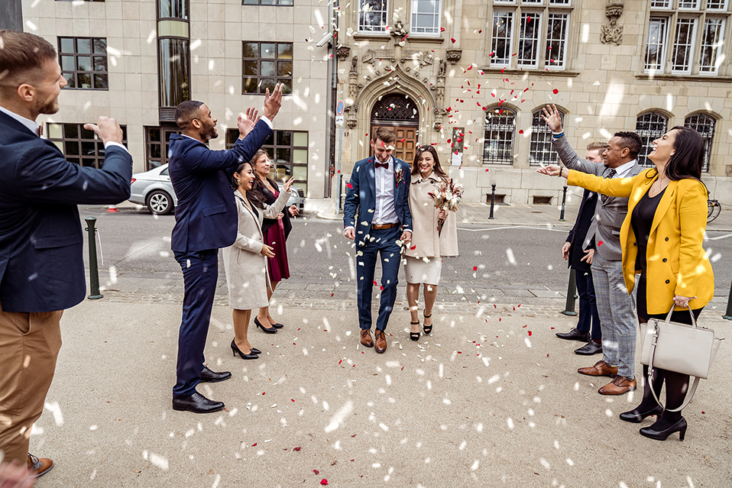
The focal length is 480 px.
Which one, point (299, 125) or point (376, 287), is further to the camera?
point (299, 125)

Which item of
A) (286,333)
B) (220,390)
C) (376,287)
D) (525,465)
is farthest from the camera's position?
(376,287)

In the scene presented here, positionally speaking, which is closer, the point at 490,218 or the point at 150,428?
the point at 150,428

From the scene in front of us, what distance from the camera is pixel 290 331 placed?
5.27 m

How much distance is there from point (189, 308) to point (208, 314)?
0.53 ft

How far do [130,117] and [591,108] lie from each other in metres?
18.7

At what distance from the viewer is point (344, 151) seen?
19.4 m

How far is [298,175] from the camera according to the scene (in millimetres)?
20419

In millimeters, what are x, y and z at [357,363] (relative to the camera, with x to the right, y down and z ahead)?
(-82, 1111, 4489)

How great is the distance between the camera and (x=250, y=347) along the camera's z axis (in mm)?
4606

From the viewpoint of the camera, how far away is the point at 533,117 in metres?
19.5

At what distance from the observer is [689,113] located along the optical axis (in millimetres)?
19310

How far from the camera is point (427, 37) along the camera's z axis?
18.7 meters

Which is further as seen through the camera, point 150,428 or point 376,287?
point 376,287

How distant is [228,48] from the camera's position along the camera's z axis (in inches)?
761

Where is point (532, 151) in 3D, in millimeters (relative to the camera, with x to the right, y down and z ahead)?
(6933, -3841, 19998)

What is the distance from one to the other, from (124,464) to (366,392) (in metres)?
1.76

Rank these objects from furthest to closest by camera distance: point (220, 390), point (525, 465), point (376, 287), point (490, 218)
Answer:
1. point (490, 218)
2. point (376, 287)
3. point (220, 390)
4. point (525, 465)

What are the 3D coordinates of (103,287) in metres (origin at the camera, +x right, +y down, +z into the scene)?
(-3.67, 0.61, 6.73)

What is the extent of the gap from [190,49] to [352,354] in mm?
18590

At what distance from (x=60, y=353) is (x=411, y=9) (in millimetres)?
18171

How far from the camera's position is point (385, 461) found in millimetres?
3001

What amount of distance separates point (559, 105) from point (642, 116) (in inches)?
141
